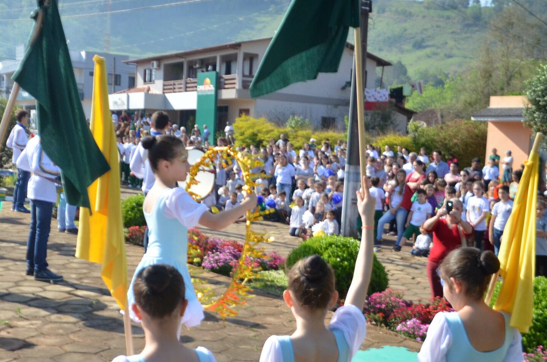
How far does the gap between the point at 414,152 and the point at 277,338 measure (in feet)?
80.9

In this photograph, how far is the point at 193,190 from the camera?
664 centimetres

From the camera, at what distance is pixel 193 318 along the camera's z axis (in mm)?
4635

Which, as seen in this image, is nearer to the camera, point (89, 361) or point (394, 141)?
point (89, 361)

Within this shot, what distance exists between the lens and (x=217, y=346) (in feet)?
22.4

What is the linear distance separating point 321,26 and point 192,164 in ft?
10.9

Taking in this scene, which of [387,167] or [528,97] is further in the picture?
[528,97]

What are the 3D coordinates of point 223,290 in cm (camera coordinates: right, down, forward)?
(-69, 150, 948)

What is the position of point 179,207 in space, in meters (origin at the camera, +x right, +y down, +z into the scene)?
(-0.61, 0.17, 4.55)

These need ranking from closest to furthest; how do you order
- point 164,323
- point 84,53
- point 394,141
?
point 164,323 → point 394,141 → point 84,53

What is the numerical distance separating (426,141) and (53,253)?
22352mm

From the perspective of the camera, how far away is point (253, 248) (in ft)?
20.2

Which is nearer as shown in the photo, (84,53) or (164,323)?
(164,323)

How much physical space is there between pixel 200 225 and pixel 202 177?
2.77m

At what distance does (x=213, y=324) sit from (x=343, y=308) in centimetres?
463

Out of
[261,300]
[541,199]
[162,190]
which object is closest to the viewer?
[162,190]

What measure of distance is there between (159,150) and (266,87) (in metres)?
1.05

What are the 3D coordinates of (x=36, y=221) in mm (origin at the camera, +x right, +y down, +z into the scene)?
(-3064, 523, 8837)

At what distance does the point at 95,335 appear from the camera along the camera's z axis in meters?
6.79

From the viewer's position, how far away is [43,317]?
7.26 m

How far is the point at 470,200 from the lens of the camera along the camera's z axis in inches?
522

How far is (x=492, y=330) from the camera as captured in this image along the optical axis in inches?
148

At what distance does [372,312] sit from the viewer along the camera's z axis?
8428mm
